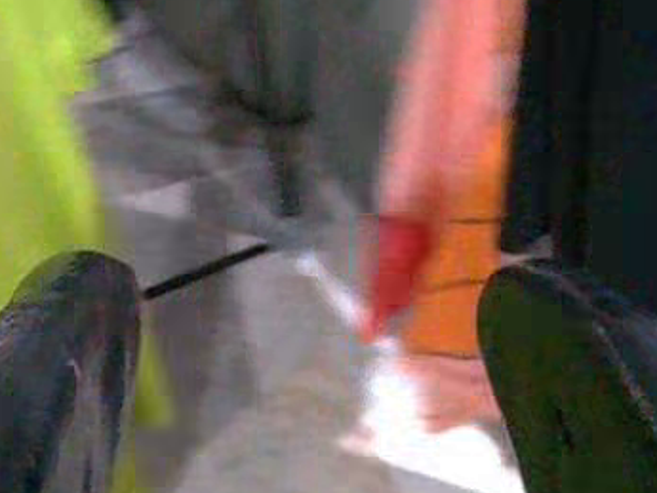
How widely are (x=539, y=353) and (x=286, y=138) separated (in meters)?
0.972

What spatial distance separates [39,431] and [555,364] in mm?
52

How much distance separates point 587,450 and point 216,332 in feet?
3.107

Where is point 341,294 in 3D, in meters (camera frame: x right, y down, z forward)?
(0.015, 0.065, 1.057)

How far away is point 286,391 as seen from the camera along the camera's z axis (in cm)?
93.9

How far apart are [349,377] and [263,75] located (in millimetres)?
398

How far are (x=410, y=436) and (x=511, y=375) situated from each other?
2.750 feet

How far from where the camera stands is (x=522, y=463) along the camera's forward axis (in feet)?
0.294

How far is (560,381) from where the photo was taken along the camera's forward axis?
0.267 feet

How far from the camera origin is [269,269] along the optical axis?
3.586 ft

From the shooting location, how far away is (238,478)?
863 millimetres

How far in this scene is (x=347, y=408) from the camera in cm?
92.5

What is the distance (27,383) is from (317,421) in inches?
34.19

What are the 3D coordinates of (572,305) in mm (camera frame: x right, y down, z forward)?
(25, 6, 81)

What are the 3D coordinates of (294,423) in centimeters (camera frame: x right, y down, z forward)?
(-4.3, 20.8, 90.8)

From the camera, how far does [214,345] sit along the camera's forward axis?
0.986 metres

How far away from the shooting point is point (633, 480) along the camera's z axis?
69 millimetres

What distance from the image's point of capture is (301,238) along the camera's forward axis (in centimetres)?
114.0
